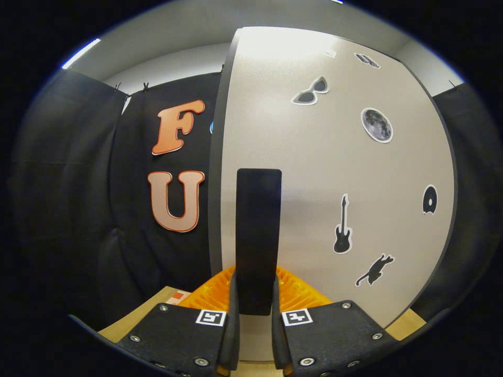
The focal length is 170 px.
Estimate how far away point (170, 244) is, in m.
0.69
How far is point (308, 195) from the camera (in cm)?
14.2
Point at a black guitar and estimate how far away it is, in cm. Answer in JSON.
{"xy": [343, 232], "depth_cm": 14.0}
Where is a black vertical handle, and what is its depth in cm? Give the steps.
Pixel: (260, 181)
Opposite edges: (235, 241), (278, 242)
Apparent size = √((278 - 235)² + (242 - 241)²) = 43 px
Real size ≈ 2.9 cm
Depth = focal length × real size / apparent size = 170 × 2.9 / 43 = 11.5 cm
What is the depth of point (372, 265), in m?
0.14
